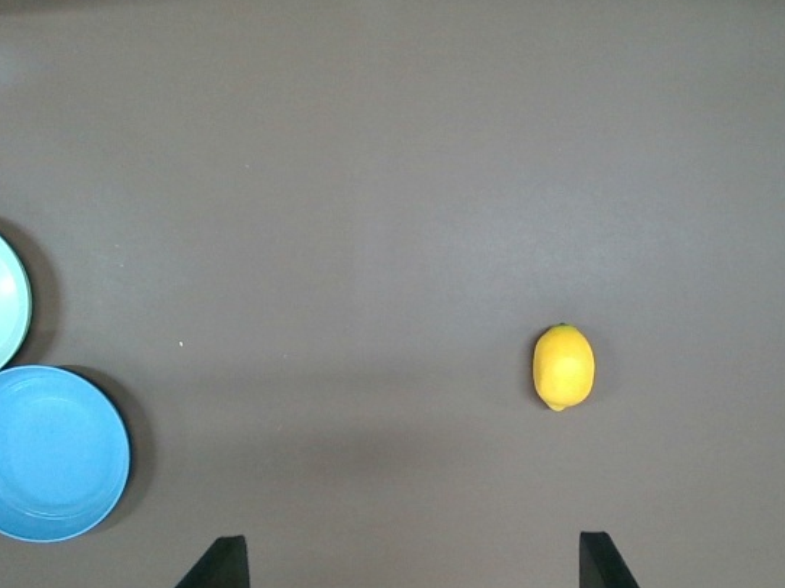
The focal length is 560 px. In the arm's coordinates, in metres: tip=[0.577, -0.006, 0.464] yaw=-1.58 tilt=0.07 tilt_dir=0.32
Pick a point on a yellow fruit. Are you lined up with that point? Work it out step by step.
Yellow fruit: at (565, 362)
Spot straight below the gripper: (446, 371)
Gap right in the image ~ 0.123 m
Gap up in the image ~ 0.013 m
Image right, in the arm's axes = (cos(yaw), sin(yaw)) = (cos(-1.58), sin(-1.58)) = (-0.009, -1.000)
Image up, in the arm's axes = (-sin(yaw), cos(yaw)) = (1.000, -0.009)
Move = gap right * image right + gap up * image up = 0.123 * (-0.009, -1.000) + 0.013 * (1.000, -0.009) = (0.012, -0.123) m
Goal = tip + move = (0.577, -0.006) + (0.012, -0.123) = (0.589, -0.129) m
Length of the move = sqrt(0.012**2 + (-0.123)**2) = 0.124 m
Lined up (within 0.02 m)? 0.124 >= 0.02, so no
